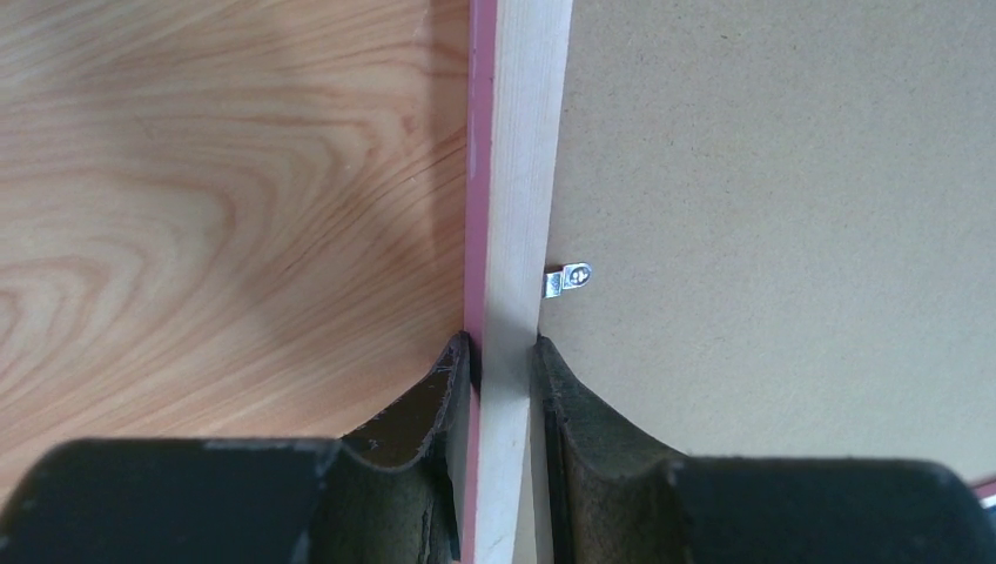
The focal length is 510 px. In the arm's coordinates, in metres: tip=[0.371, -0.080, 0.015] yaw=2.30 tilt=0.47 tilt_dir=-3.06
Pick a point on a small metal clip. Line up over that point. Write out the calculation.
Small metal clip: at (572, 275)
Going straight down, the gripper lands at: (502, 346)
Offset right in the image ≈ 0.023 m
Offset up in the image ≈ 0.018 m
Image right, in the arm's axes = (cos(yaw), sin(yaw)) = (cos(2.30), sin(2.30)) = (-0.666, 0.746)
Image up, in the arm's axes = (-sin(yaw), cos(yaw)) = (-0.746, -0.666)
Move = offset right × image right + offset up × image up = 0.023 × (-0.666, 0.746) + 0.018 × (-0.746, -0.666) = (-0.029, 0.005) m
Goal = tip + move = (0.371, -0.080) + (-0.029, 0.005) = (0.342, -0.075) m
Distance to move = √((-0.029)² + 0.005²) = 0.029 m
Lined up before moving (within 0.02 m)? 0.029 ≥ 0.02, so no
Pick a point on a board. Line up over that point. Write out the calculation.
Board: at (233, 132)
Going straight down, the gripper lands at: (502, 346)
Offset right in the image ≈ -0.058 m
Offset up in the image ≈ 0.065 m
Image right, in the arm's axes = (cos(yaw), sin(yaw)) = (cos(2.30), sin(2.30)) = (-0.666, 0.746)
Image up, in the arm's axes = (-sin(yaw), cos(yaw)) = (-0.746, -0.666)
Move = offset right × image right + offset up × image up = -0.058 × (-0.666, 0.746) + 0.065 × (-0.746, -0.666) = (-0.010, -0.087) m
Goal = tip + move = (0.371, -0.080) + (-0.010, -0.087) = (0.361, -0.167) m
Distance to move = √((-0.010)² + (-0.087)²) = 0.088 m
Lined up before moving (within 0.02 m)? 0.088 ≥ 0.02, so no
